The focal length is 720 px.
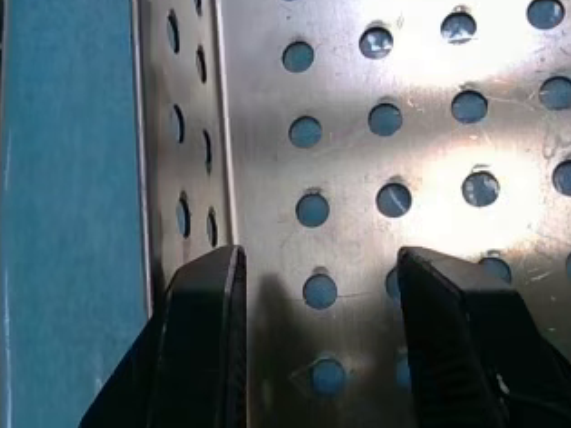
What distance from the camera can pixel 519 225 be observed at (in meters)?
0.13

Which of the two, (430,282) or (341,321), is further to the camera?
(341,321)

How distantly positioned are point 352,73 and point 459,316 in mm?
72

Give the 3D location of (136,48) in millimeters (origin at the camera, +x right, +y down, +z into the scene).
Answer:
(-20, -23, 96)

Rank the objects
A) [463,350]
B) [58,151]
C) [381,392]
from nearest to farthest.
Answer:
[463,350] < [58,151] < [381,392]

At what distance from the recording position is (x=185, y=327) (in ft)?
0.24

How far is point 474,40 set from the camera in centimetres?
13.7

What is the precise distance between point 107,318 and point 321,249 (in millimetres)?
54

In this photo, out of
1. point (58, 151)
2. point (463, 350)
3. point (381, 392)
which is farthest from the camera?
point (381, 392)

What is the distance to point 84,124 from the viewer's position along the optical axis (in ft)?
0.32

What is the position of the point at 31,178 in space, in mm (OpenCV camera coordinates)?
(-35, -5, 97)

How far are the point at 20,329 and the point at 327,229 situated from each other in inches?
2.42

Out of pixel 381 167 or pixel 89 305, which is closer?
pixel 89 305

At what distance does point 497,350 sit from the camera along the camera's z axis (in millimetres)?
74

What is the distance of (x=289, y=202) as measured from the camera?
5.40 inches

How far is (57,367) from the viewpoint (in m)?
0.09

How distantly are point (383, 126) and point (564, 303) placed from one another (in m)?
0.04

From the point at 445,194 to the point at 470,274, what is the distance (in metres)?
0.05

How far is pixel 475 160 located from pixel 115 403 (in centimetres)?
8.6

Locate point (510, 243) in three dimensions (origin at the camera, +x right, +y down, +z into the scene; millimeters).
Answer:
(39, 5, 129)

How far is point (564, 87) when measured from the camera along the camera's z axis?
0.435ft

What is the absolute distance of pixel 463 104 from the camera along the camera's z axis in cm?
13.6

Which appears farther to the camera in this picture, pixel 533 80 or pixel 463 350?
pixel 533 80
